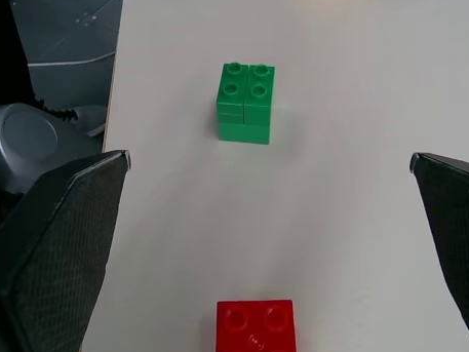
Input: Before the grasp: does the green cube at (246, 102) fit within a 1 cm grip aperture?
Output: nope
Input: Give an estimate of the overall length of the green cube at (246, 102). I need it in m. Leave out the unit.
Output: 0.046
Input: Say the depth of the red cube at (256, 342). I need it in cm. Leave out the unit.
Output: 15.7
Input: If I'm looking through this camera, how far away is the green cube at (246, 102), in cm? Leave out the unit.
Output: 22.3
